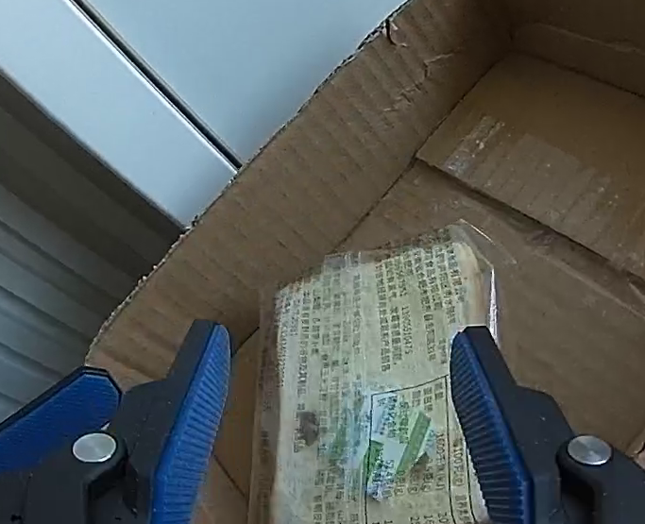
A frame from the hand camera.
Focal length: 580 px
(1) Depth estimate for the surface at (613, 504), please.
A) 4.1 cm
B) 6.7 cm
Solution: B)
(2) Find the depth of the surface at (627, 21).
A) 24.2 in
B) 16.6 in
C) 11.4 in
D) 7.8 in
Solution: D)
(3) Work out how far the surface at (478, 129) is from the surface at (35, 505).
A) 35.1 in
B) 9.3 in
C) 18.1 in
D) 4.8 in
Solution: B)
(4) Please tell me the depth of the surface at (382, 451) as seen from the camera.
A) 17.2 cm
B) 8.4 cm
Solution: A)
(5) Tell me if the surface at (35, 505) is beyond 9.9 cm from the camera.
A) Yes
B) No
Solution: B)
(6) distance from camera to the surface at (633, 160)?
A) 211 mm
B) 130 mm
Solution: A)
